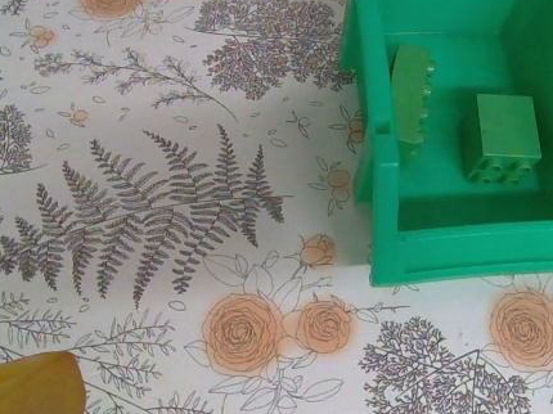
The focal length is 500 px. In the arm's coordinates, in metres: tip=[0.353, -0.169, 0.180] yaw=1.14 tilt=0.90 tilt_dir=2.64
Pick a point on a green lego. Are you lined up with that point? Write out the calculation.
Green lego: pixel (499, 130)
Where the gripper would land if lowered vertically: (301, 408)
Error right in the image ≈ 0.104 m
Error up in the image ≈ 0.134 m
Image right, in the arm's axes = (cos(yaw), sin(yaw)) = (cos(1.14), sin(1.14)) = (0.418, 0.909)
Image up, in the arm's axes = (-sin(yaw), cos(yaw)) = (-0.909, 0.418)
Move = error right × image right + error up × image up = 0.104 × (0.418, 0.909) + 0.134 × (-0.909, 0.418) = (-0.078, 0.151) m
Target = tip + move = (0.353, -0.169) + (-0.078, 0.151) = (0.275, -0.018) m
Distance to move = √((-0.078)² + 0.151²) = 0.170 m
Lined up (within 0.02 m)? 0.170 ≥ 0.02, so no
